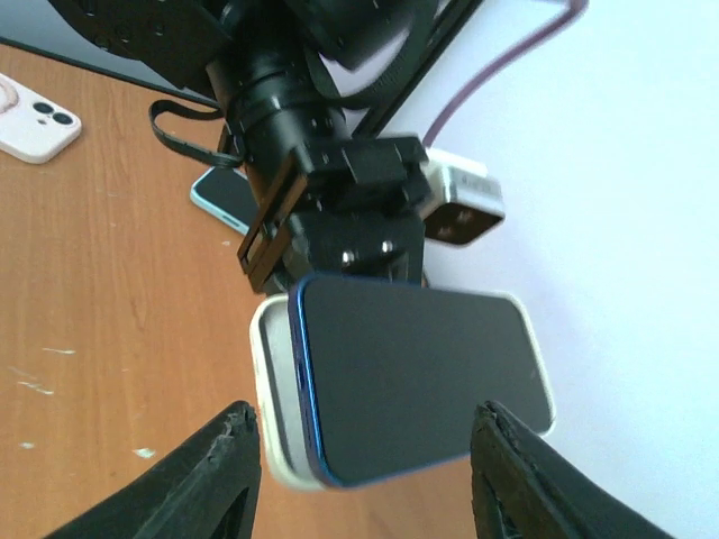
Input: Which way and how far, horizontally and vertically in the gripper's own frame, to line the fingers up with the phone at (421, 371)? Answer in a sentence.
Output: The alignment correction needed for the phone at (421, 371) in the gripper's frame is 2.2 centimeters to the right and 4.1 centimeters down.
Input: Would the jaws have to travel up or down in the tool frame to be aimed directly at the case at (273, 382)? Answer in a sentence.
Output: For pointing at the case at (273, 382), the required vertical shift in the gripper's own frame is down.
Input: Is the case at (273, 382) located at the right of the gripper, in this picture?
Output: No
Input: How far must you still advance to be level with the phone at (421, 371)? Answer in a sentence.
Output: The remaining forward travel before the fingers are even with the phone at (421, 371) is 6.3 centimeters.
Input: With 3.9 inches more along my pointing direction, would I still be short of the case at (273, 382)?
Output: No
